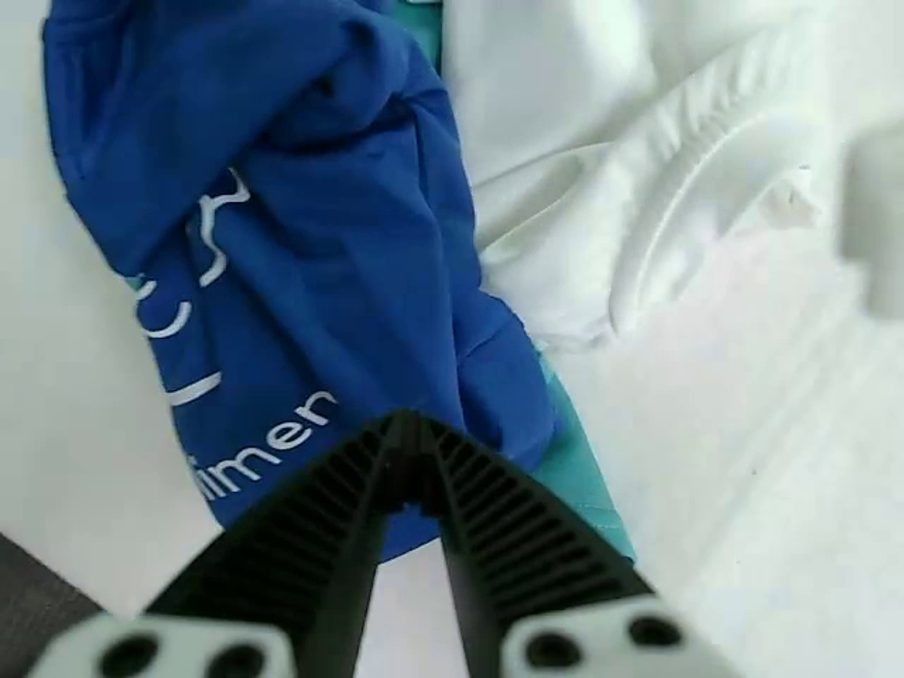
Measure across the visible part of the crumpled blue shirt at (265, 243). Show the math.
Physical size ≈ 10.4 cm
Endpoints: (136, 288), (463, 176)
Size in the image = √((463 - 136)² + (288 - 176)²) = 346 px
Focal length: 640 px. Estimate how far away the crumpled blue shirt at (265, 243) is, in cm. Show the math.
Depth = focal length × physical size / size in the image = 640 × 10.4 / 346 = 19.2 cm
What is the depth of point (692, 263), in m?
0.19
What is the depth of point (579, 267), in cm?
18.9
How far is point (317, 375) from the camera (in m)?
0.17
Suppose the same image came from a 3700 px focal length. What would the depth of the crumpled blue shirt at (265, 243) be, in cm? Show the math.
Depth = focal length × physical size / size in the image = 3700 × 10.4 / 346 = 111.2 cm
